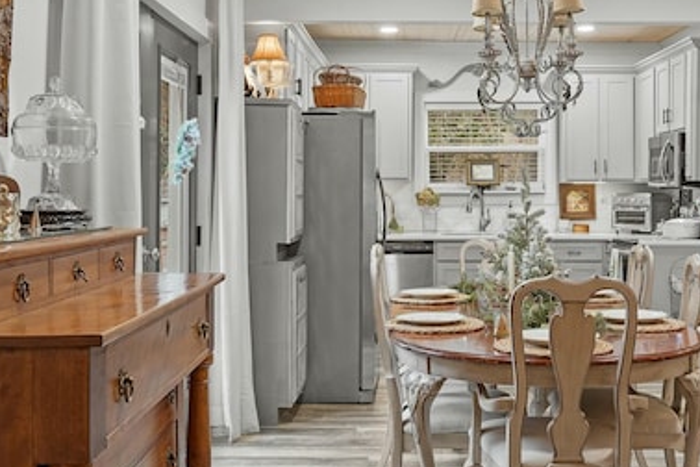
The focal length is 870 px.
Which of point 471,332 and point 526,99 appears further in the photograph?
point 526,99

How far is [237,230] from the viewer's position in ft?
15.1

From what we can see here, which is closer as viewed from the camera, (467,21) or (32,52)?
(32,52)

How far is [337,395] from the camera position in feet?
17.4

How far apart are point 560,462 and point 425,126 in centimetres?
515

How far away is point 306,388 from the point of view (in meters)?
5.34

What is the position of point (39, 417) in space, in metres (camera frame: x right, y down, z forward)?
(-0.50, 0.30, 1.45)

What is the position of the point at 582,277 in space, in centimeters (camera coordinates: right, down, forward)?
(184, 35, 675)

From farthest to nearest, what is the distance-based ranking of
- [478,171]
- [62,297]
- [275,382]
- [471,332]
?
[478,171]
[275,382]
[471,332]
[62,297]

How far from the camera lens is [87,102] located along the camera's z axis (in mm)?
2664

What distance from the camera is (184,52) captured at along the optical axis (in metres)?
4.36

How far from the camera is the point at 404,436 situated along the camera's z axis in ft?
11.3

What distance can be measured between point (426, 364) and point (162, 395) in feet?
3.91

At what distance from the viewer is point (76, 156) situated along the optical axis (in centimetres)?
227

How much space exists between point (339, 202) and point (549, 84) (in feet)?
6.58

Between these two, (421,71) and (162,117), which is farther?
(421,71)

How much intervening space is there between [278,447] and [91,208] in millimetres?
2069

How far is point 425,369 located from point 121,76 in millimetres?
1389

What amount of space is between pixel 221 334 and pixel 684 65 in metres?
3.85

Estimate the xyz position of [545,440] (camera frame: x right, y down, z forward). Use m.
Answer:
(0.64, 0.68, 2.82)

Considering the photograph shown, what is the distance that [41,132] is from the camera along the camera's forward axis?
221 cm

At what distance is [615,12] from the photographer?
476 centimetres

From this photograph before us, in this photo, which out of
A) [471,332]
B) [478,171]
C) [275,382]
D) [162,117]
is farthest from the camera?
[478,171]
